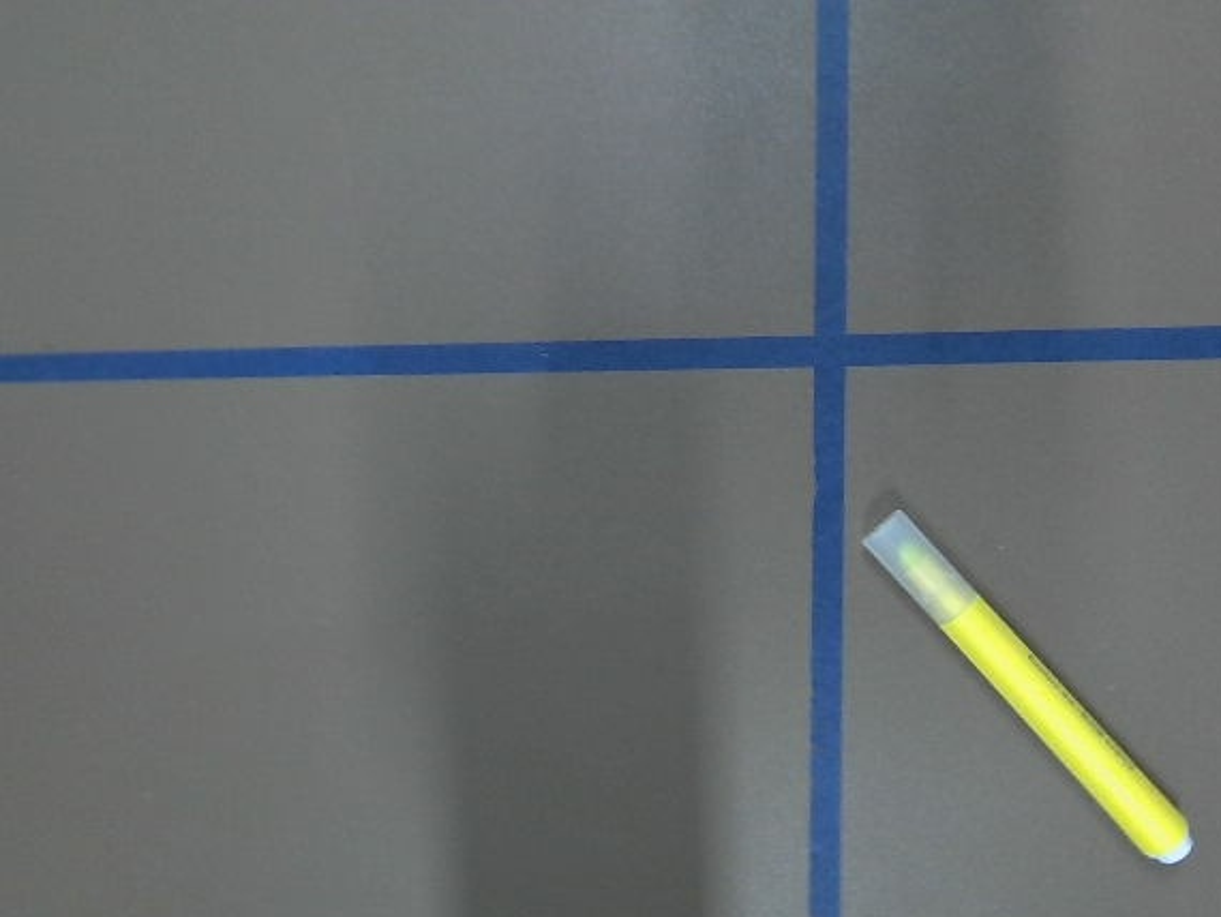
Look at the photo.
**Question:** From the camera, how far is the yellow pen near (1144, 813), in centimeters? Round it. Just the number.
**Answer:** 30

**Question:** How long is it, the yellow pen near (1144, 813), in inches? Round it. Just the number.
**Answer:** 5

